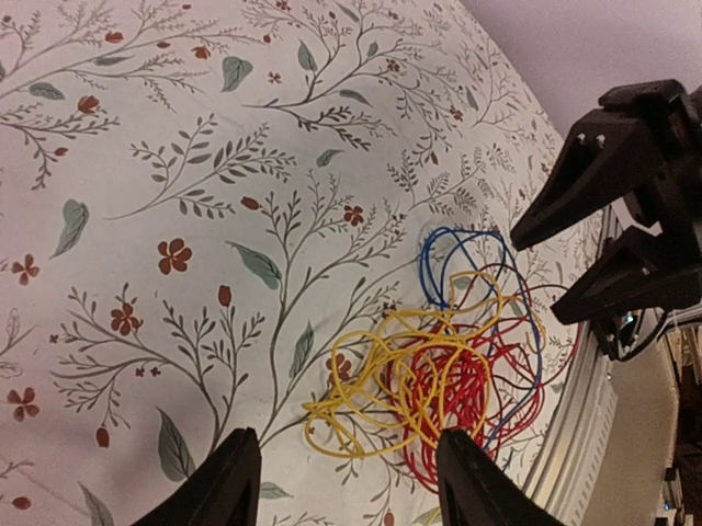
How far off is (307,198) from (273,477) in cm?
14.3

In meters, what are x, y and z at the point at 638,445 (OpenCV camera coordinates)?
(0.425, 0.274, 0.383)

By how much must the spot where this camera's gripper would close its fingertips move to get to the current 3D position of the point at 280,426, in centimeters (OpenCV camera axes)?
(-3.1, 2.5, 6.3)

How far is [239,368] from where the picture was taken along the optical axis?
156mm

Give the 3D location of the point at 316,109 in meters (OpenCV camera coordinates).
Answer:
(-0.020, -0.096, 0.227)

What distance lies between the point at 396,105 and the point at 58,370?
275mm

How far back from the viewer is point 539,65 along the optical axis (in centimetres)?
49.5

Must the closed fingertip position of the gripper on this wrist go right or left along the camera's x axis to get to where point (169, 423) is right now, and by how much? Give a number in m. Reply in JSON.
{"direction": "left", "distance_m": 0.074}

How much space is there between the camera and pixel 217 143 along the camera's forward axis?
7.16 inches

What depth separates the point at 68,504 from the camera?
96mm

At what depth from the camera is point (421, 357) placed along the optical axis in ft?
0.677

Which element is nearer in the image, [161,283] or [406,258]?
[161,283]

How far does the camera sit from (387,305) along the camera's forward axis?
21.0 centimetres

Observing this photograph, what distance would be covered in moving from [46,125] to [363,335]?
197mm

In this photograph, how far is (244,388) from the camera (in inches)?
6.06

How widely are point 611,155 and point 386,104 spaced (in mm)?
183

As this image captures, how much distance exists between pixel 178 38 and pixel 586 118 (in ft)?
0.766

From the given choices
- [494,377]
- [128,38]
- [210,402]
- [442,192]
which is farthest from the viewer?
[442,192]

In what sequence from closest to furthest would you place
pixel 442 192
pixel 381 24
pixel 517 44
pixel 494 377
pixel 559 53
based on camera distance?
pixel 494 377 → pixel 442 192 → pixel 381 24 → pixel 559 53 → pixel 517 44

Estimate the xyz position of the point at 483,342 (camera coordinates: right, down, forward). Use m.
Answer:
(0.093, 0.058, 0.242)

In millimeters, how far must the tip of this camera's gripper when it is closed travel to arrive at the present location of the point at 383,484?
107

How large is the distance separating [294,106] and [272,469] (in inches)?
7.92

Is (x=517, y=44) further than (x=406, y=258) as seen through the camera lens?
Yes

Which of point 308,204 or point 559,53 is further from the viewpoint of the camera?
point 559,53

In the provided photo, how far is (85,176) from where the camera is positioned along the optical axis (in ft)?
0.456

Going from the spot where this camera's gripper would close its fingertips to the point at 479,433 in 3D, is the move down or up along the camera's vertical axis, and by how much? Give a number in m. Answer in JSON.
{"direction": "down", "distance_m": 0.064}

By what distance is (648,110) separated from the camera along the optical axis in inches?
4.49
